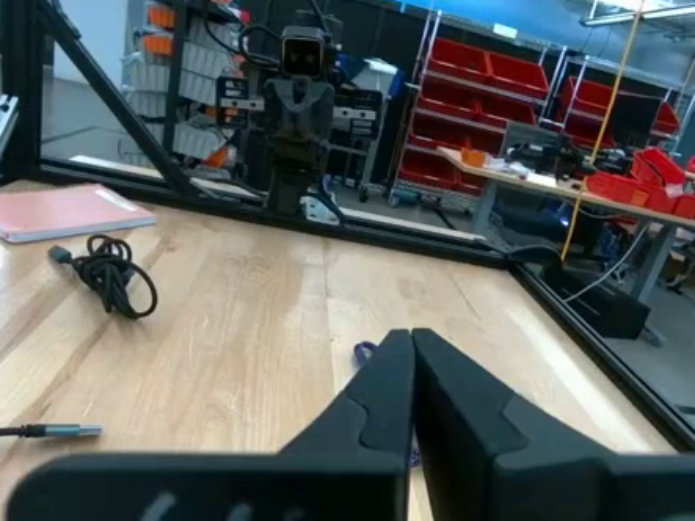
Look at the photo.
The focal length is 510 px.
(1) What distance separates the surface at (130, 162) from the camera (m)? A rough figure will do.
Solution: About 2.6 metres
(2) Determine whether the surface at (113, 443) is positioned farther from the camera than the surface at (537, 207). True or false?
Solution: False
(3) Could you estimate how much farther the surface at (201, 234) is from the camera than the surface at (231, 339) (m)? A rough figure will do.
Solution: About 0.2 metres
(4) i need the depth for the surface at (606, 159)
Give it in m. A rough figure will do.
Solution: About 2.9 metres
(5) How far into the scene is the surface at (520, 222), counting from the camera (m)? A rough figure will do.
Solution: About 3.2 metres
